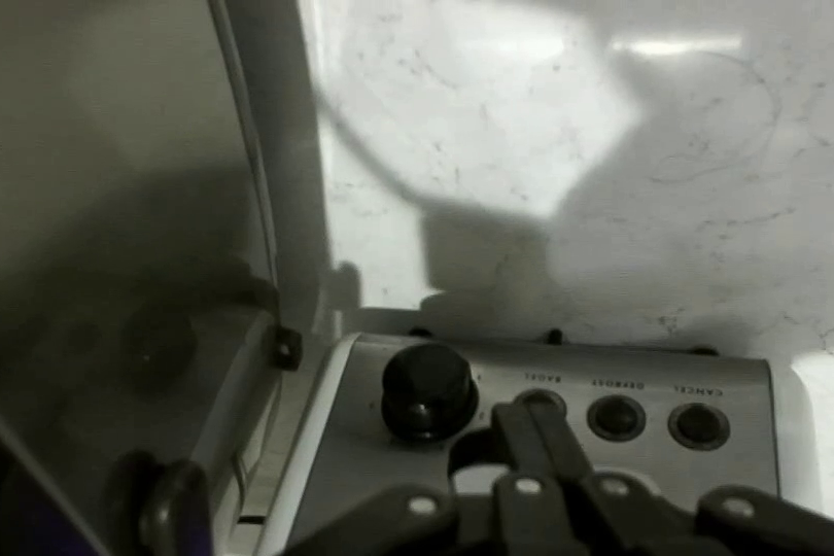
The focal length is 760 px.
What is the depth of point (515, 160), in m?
0.216
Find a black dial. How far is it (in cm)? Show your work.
Position in the image: (428, 400)
Edges: (429, 343), (429, 440)
Span in the image = 440 - 343 = 97 px
Physical span ~ 3.0 cm
Depth = focal length * physical span / span in the image = 760 * 3.0 / 97 = 23.5 cm
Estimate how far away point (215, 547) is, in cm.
18.1
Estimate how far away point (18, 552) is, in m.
0.121
